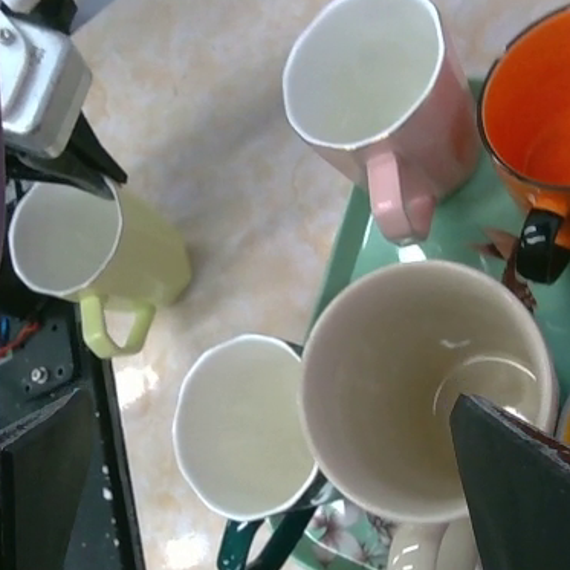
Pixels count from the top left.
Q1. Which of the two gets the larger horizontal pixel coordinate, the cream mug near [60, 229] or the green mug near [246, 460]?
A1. the green mug

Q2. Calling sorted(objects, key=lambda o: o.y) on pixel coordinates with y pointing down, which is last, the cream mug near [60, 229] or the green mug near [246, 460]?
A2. the green mug

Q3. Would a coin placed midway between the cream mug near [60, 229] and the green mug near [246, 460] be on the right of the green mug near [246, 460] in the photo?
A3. no

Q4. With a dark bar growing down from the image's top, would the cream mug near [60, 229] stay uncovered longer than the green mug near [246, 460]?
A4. no

